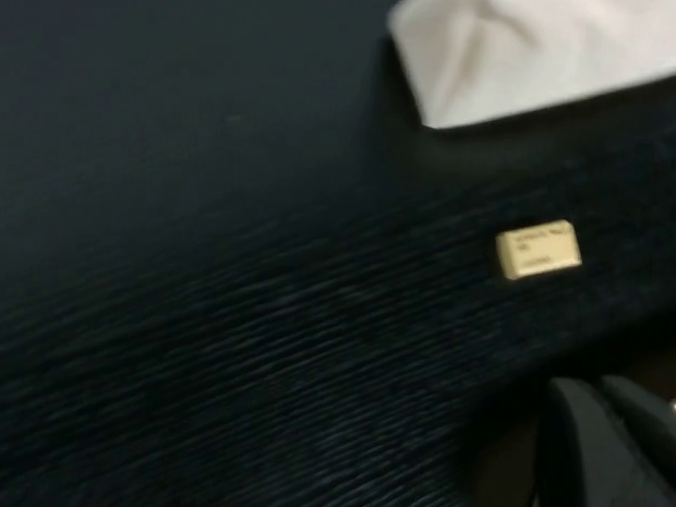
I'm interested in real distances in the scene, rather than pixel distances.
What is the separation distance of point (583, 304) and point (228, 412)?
18.4cm

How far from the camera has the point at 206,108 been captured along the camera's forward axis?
1.085ft

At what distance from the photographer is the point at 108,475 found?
0.943ft

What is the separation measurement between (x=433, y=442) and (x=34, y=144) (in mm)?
235

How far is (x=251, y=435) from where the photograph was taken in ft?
0.981

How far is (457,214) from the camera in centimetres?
33.7

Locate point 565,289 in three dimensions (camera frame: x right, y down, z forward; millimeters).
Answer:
(115, 18, 336)

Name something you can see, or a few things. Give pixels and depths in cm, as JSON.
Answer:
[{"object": "eraser", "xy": [538, 249], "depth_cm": 33.0}]

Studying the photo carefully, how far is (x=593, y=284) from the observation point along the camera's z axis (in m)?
0.339

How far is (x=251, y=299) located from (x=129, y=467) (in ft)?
0.298

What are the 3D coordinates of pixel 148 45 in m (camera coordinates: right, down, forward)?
(-0.095, -0.105, 0.333)

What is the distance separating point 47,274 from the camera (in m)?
0.302

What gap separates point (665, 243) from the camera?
349 mm

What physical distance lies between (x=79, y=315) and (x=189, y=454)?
0.080 metres

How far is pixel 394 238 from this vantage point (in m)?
0.329
